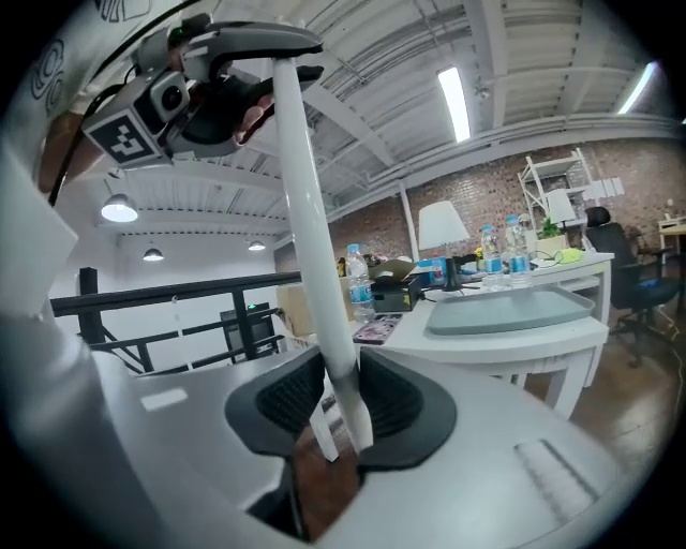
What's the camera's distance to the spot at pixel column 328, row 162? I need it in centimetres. about 230.8cm
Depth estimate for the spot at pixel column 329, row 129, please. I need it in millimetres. about 1866mm
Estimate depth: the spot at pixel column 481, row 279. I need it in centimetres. about 67.1cm
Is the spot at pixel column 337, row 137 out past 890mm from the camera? yes
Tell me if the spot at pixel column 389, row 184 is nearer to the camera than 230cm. no
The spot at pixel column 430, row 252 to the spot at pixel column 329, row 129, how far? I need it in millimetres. about 2610mm
